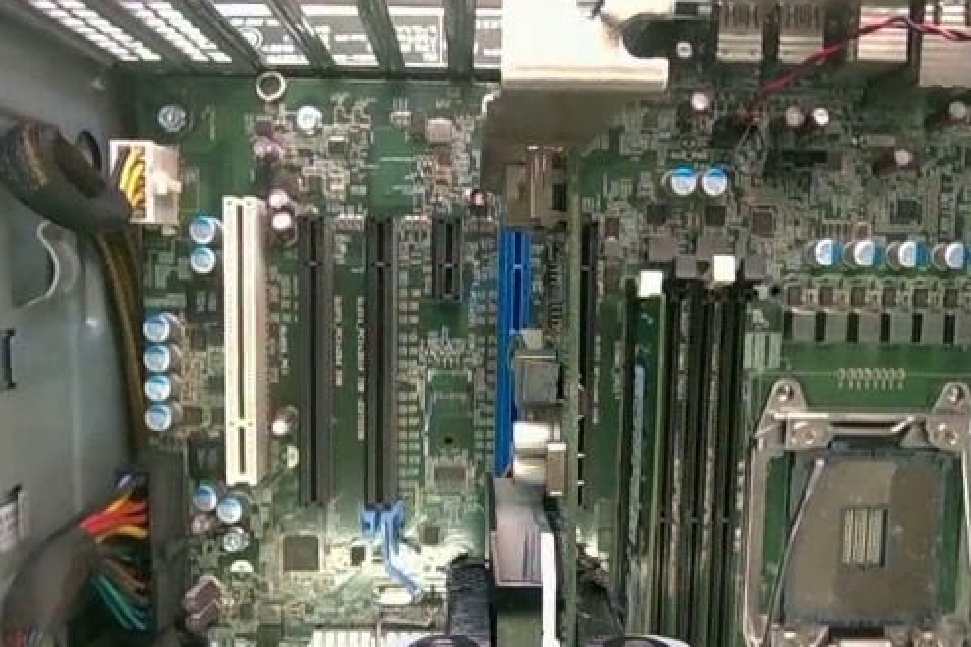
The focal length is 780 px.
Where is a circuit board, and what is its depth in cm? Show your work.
Location: (346, 541)
Opposite edges: (315, 83), (332, 630)
Apparent span = √((332 − 315)² + (630 − 83)²) = 547 px
Real span ≈ 17.3 cm
Distance = focal length × real span / apparent span = 780 × 17.3 / 547 = 24.7 cm
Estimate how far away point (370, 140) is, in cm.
23.8
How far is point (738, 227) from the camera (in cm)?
24.2
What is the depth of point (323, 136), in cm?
23.7
